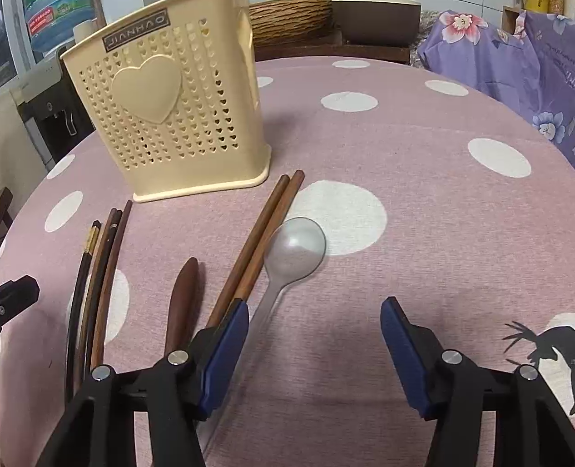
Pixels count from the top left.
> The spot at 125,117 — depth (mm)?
About 170 mm.
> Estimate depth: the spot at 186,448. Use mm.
Estimated at 44 mm.
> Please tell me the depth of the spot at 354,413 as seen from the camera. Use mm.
Depth: 102 mm.
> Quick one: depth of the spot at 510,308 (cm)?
Maybe 11.6 cm.
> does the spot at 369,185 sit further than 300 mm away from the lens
No.
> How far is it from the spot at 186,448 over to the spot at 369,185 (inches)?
Looks like 7.7 in.
